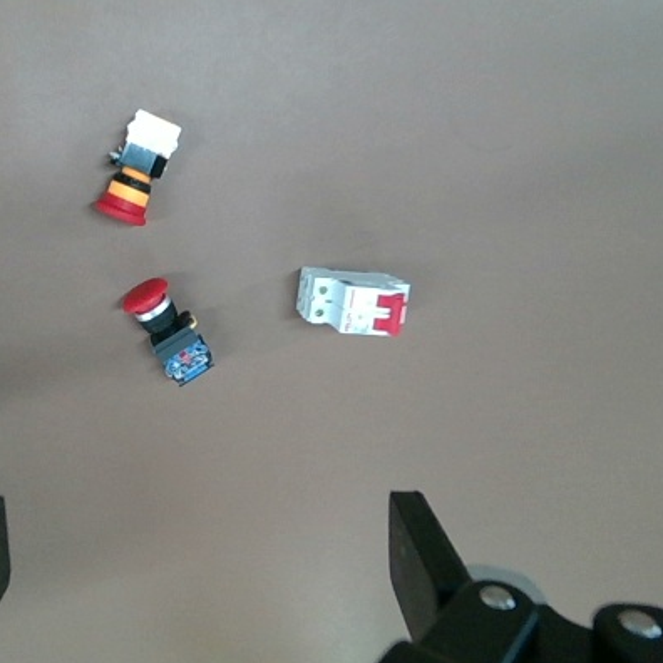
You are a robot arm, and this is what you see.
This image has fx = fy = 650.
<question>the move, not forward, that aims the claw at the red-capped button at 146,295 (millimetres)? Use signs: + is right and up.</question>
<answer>-56, +4</answer>
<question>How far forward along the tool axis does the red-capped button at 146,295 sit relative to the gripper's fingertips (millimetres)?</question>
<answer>315</answer>
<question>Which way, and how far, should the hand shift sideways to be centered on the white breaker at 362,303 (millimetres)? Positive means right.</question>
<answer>+101</answer>
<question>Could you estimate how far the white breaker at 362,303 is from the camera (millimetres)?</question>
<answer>468</answer>
